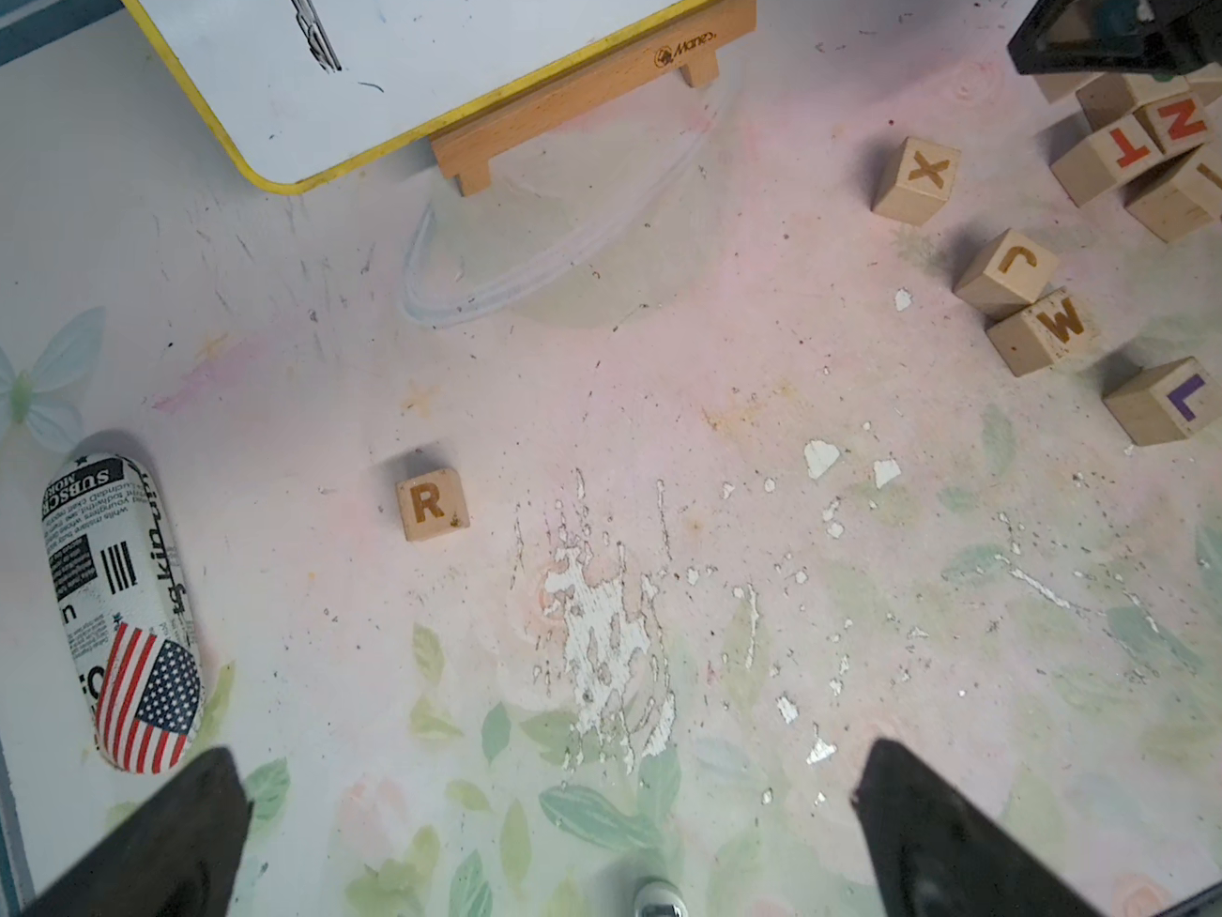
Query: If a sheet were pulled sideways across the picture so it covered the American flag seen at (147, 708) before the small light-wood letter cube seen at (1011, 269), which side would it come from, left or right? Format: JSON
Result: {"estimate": "left"}
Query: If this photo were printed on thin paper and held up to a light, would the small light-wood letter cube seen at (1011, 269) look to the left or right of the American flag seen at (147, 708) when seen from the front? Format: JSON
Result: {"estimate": "right"}
